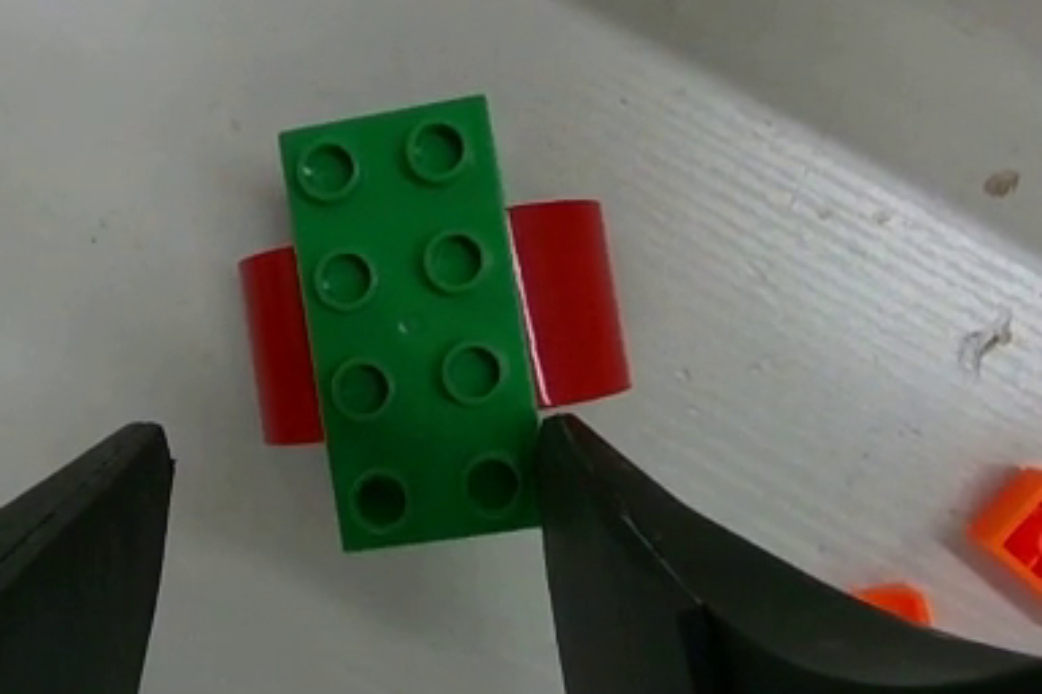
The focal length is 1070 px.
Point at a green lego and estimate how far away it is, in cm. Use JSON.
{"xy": [422, 365], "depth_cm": 15.3}
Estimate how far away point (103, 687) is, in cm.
11.7
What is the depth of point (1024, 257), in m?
0.178
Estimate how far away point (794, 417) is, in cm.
18.3
